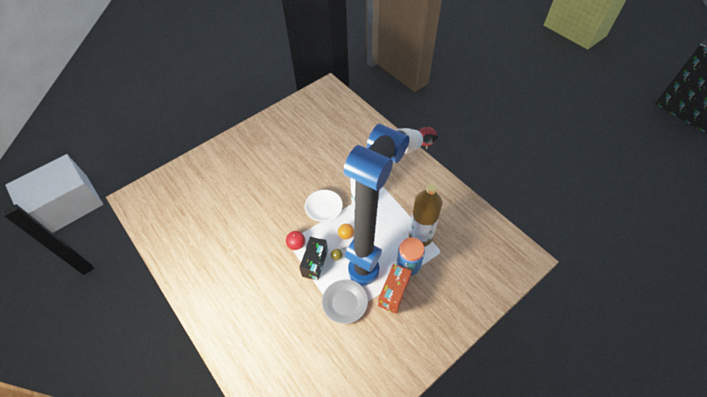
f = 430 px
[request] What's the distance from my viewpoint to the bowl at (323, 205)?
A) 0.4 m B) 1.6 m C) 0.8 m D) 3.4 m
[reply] B
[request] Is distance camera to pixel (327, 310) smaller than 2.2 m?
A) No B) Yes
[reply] B
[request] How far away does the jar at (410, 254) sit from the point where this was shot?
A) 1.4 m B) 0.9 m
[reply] A
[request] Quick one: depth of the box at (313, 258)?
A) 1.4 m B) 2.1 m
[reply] A
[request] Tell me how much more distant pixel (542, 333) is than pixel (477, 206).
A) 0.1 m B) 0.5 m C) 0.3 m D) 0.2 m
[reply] B
